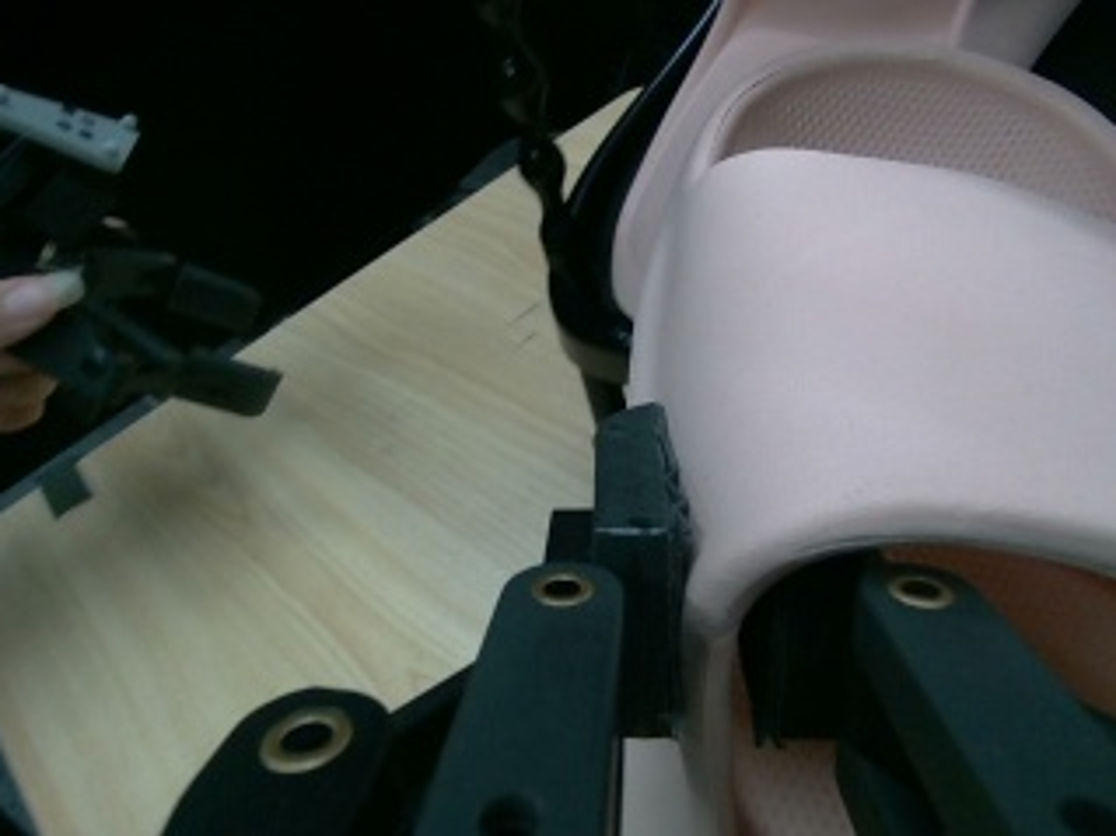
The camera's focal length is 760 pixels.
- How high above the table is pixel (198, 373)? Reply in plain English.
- It's 8.7 centimeters up.
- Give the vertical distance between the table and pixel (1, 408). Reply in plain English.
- Its height is 9.5 centimeters.
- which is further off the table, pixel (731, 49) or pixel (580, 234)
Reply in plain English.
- Pixel (731, 49) is higher.
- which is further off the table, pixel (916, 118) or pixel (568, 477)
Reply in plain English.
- Pixel (916, 118) is higher.
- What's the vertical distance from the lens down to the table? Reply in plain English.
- The camera is at 26.0 centimeters.
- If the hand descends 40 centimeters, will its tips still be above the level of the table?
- No
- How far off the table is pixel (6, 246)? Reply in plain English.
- It's 14.9 centimeters up.
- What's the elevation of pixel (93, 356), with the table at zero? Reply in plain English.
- It's 11.4 centimeters up.
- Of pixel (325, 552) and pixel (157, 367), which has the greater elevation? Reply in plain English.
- It's pixel (157, 367).
